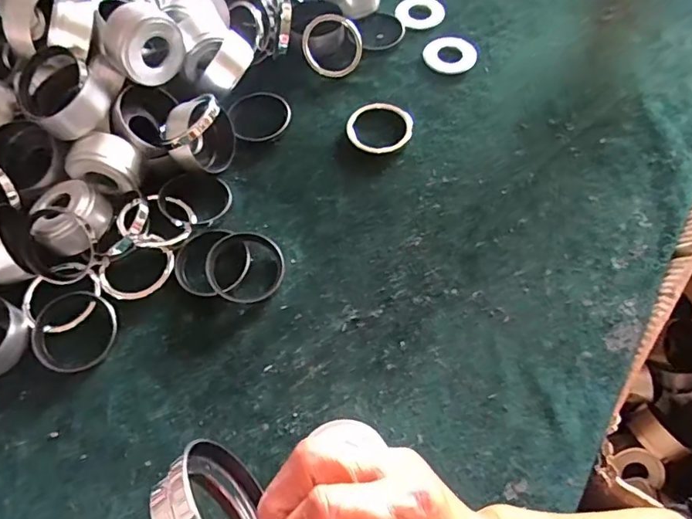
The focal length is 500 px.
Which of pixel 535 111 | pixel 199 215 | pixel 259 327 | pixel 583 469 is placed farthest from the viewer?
pixel 535 111

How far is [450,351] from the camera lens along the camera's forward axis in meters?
0.415

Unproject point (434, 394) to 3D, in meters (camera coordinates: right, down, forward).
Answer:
(0.070, 0.107, 0.399)

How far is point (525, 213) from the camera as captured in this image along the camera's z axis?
0.478 metres

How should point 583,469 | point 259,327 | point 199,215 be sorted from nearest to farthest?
point 583,469 → point 259,327 → point 199,215

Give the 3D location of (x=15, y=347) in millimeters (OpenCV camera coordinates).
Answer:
(-275, 73, 415)

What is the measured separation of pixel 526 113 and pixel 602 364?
10.68 inches

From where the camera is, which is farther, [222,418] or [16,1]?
[16,1]

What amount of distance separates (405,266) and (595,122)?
0.259m

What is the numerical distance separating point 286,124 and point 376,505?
0.415m

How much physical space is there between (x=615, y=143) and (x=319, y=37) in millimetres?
338

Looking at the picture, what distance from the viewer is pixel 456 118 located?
53.3cm

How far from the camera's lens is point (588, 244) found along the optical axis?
0.456m

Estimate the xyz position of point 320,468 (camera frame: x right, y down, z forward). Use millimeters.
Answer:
(-11, 95, 228)

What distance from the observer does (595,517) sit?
0.280m

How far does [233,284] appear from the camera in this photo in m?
0.445

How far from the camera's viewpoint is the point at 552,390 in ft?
1.301

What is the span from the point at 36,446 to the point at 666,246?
1.819 feet

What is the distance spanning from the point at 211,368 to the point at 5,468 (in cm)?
16.8

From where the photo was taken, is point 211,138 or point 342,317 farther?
point 211,138

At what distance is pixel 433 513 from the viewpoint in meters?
0.214

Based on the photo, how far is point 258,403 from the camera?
40.0cm
